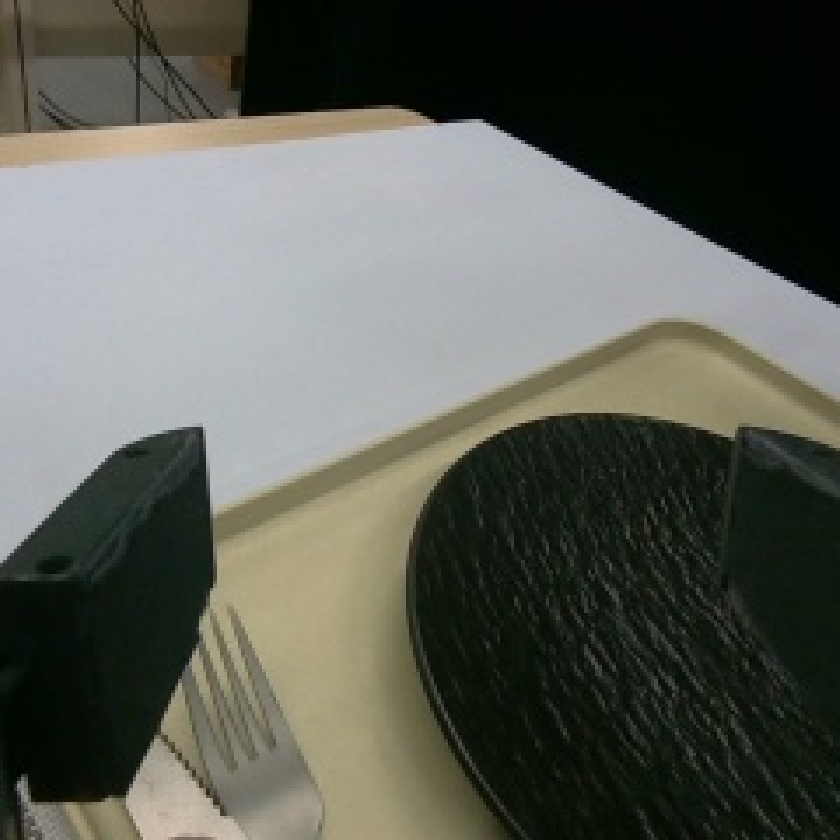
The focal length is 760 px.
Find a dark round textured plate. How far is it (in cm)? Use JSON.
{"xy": [631, 729], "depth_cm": 22.0}
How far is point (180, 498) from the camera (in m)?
0.089
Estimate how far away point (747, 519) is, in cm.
9.5
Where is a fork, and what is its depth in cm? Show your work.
Pixel: (264, 782)
Opposite edges: (202, 754), (281, 718)
Span in pixels = √((281 - 202)² + (754 - 718)²) = 87 px
Real span ≈ 2.3 cm
Distance = focal length · real span / span in pixels = 760 · 2.3 / 87 = 20.1 cm
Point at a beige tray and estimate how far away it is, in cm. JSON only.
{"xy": [316, 540], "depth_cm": 26.5}
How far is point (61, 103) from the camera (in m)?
1.671
